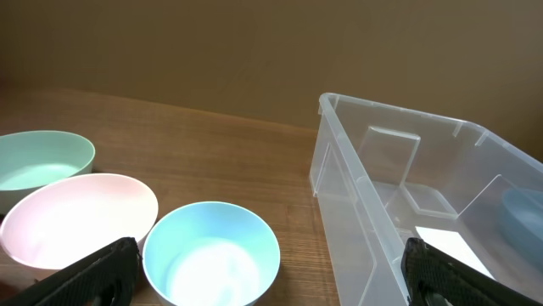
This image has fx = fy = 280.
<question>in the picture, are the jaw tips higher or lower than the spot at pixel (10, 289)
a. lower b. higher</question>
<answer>b</answer>
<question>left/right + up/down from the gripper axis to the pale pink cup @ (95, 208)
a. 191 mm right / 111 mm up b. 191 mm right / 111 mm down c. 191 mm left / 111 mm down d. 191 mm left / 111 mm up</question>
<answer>c</answer>
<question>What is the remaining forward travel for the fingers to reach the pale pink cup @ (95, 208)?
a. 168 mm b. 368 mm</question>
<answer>a</answer>
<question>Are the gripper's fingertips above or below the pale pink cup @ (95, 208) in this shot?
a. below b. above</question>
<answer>a</answer>
